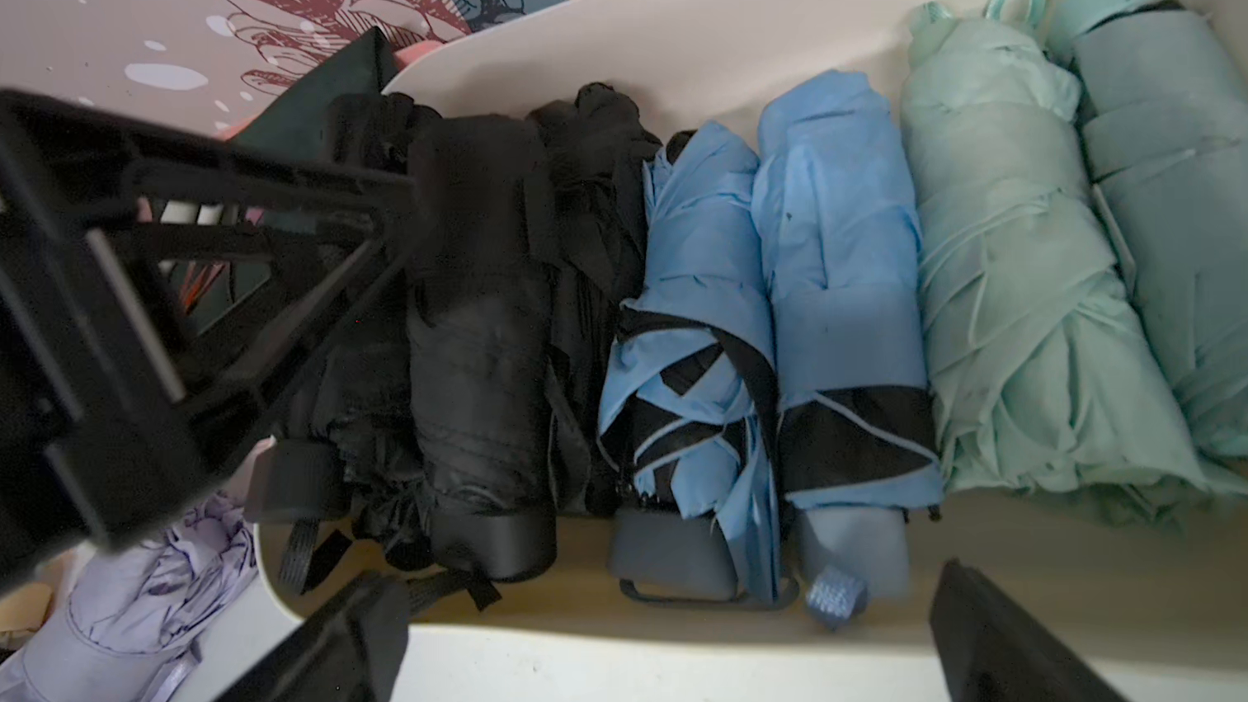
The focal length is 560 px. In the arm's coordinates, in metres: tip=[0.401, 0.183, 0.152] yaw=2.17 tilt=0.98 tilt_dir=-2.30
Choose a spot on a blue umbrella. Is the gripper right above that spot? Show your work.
Blue umbrella: pixel (833, 186)
Where the gripper would land: (770, 592)
Offset right in the picture ~ 0.037 m
Offset up in the picture ~ 0.113 m
Picture right, in the arm's axes = (cos(yaw), sin(yaw)) = (cos(2.17), sin(2.17)) = (-0.564, 0.826)
Picture up, in the arm's axes = (-sin(yaw), cos(yaw)) = (-0.826, -0.564)
Move = offset right * picture right + offset up * picture up = 0.037 * (-0.564, 0.826) + 0.113 * (-0.826, -0.564) = (-0.114, -0.033) m
Goal = tip + move = (0.401, 0.183) + (-0.114, -0.033) = (0.287, 0.150) m
Distance to move = sqrt((-0.114)**2 + (-0.033)**2) = 0.119 m
Lined up (within 0.02 m)? 0.119 >= 0.02, so no
